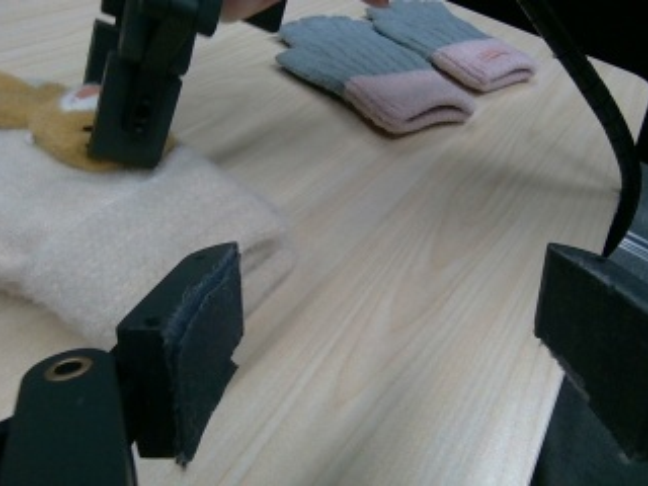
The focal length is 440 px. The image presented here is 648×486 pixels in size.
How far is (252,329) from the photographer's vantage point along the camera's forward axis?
0.574 ft

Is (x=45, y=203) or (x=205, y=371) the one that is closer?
(x=205, y=371)

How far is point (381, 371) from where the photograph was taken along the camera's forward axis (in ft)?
0.551

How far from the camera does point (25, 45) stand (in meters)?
0.296

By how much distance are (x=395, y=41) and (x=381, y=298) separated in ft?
0.849

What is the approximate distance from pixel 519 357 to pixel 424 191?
10.4cm

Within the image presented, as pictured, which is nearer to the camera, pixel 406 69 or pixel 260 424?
pixel 260 424

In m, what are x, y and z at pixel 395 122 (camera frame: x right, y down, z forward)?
(0.043, -0.071, 0.259)

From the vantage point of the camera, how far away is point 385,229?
0.219 meters

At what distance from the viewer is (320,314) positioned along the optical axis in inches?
7.18

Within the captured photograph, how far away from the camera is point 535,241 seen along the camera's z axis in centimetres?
22.5

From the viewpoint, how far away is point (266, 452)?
14.5 cm

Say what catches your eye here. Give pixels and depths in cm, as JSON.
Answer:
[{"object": "tan plush bunny", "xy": [59, 138], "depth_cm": 17.3}, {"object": "cream glove", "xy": [75, 233], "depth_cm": 16.5}]

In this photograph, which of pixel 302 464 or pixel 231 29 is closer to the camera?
pixel 302 464

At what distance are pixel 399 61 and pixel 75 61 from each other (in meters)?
0.219

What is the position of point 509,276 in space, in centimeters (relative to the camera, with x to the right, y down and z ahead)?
(9.0, 1.6, 20.7)

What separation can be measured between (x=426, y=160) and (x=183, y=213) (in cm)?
15.0

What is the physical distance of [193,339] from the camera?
75 mm
